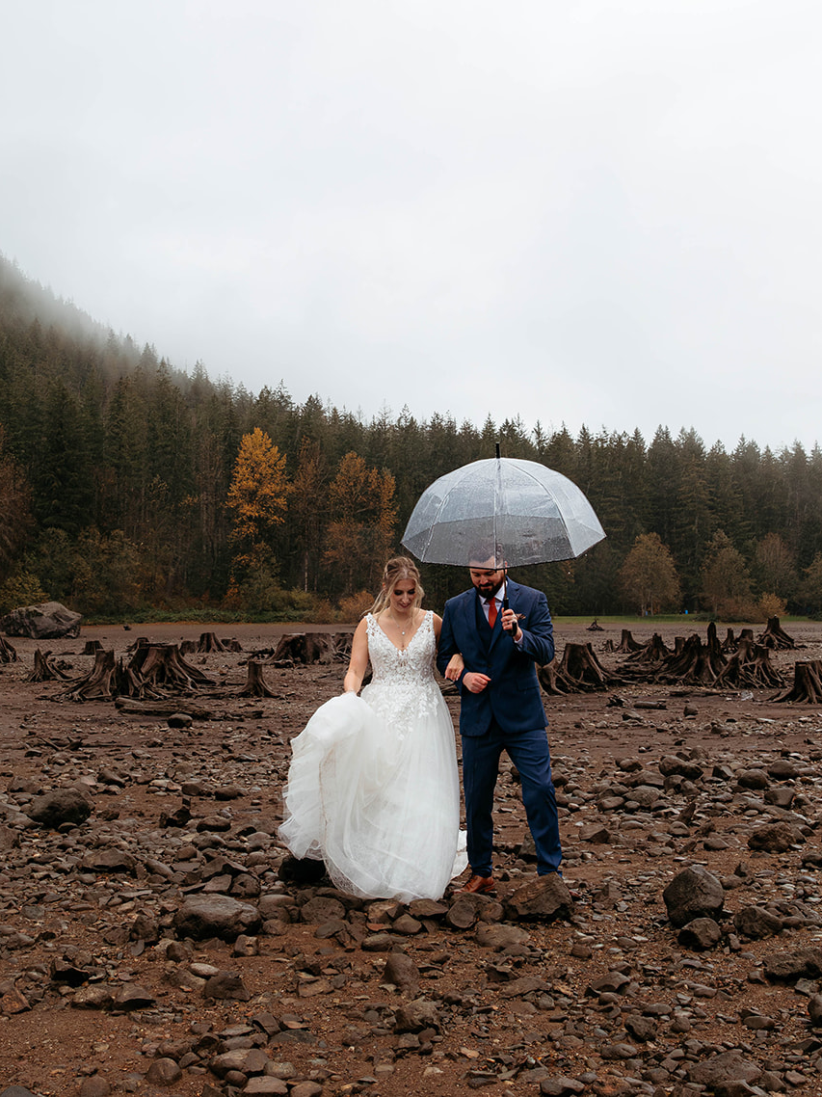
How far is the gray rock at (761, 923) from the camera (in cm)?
480.9
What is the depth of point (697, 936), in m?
4.707
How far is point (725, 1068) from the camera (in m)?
3.367
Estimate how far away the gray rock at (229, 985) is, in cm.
418.0
